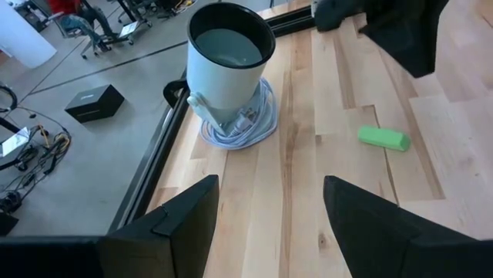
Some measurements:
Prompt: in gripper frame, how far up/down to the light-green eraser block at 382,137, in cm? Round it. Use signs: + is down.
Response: 5

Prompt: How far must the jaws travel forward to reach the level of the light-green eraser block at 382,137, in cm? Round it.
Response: 20

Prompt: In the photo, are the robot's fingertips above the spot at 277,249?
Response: yes

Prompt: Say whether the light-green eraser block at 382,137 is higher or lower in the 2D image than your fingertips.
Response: higher

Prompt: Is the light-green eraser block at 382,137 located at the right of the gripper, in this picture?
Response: yes

